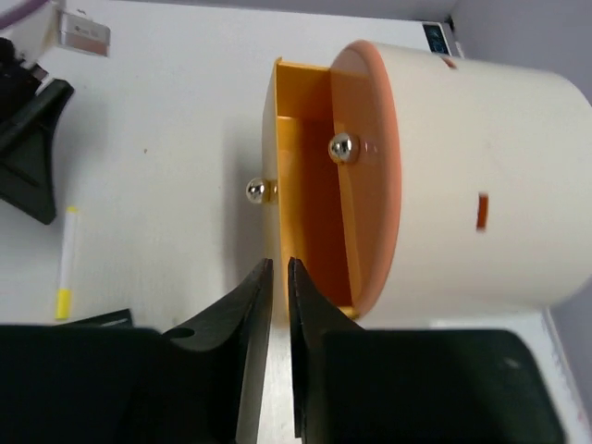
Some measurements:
Please estimate how far the shiny round knob @ (344, 147) lies ahead of the gripper tips along its pointing axis.
about 0.118m
Is the shiny round knob @ (344, 147) further left than the gripper is? (yes/no)
no
